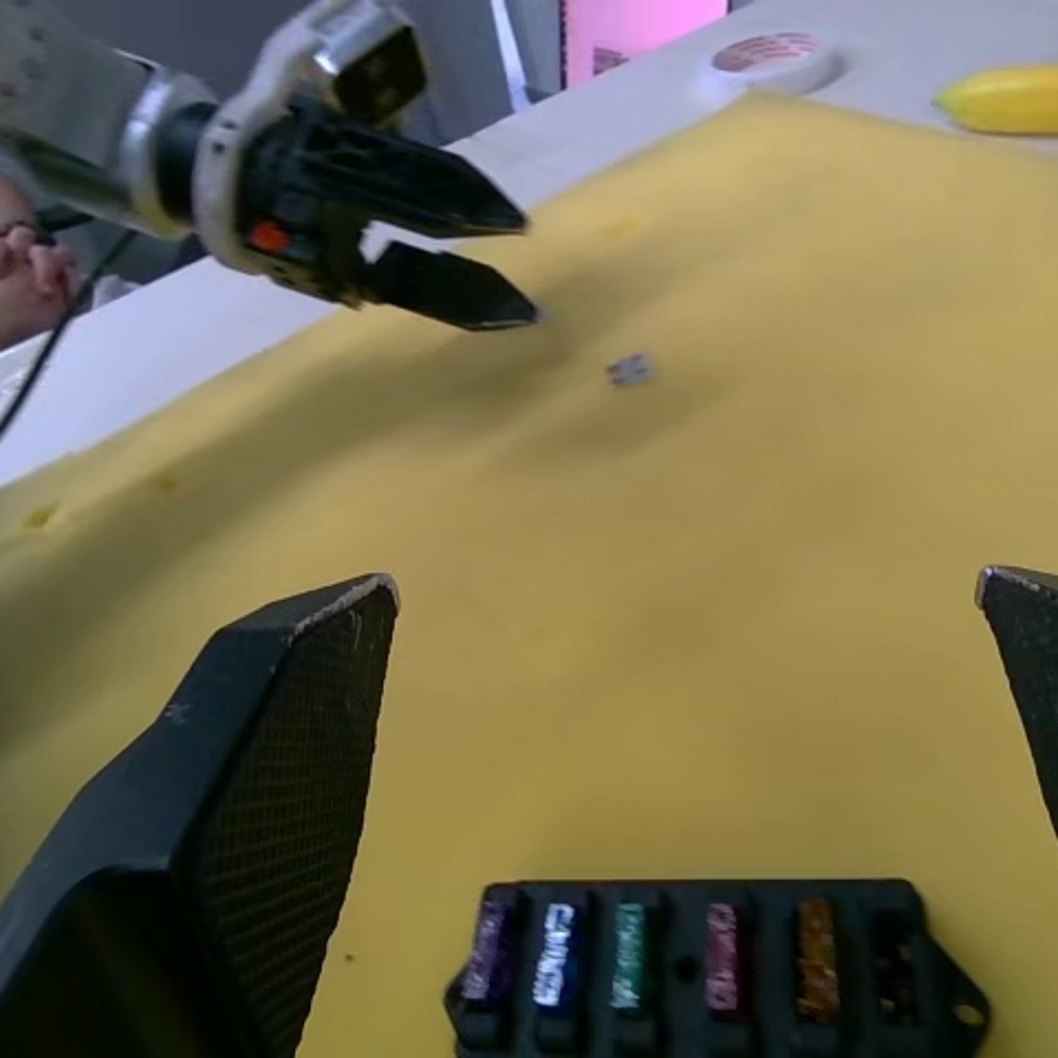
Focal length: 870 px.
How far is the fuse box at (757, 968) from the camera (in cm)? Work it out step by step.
Actual size ≈ 9.7 cm
Opposite edges: (463, 968), (957, 968)
Apparent size = 957 - 463 = 494 px
Depth = focal length · actual size / apparent size = 870 · 9.7 / 494 = 17.1 cm
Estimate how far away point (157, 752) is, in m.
0.06
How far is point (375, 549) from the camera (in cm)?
31.0
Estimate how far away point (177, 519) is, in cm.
35.2
